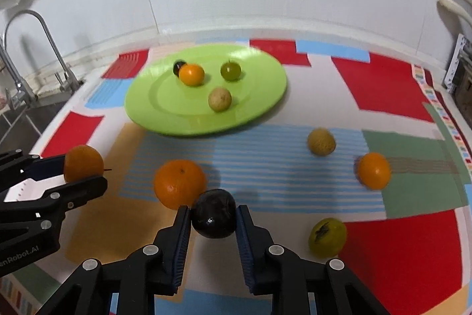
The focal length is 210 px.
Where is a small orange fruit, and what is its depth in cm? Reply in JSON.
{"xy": [180, 180], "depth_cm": 14.7}
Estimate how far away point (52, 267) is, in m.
0.14
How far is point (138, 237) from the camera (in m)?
0.15
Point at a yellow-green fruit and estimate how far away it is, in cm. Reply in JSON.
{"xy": [321, 141], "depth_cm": 16.5}
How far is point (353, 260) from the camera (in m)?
0.12
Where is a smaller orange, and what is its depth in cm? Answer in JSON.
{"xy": [373, 166], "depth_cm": 13.6}
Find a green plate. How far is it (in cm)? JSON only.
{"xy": [166, 106], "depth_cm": 25.0}
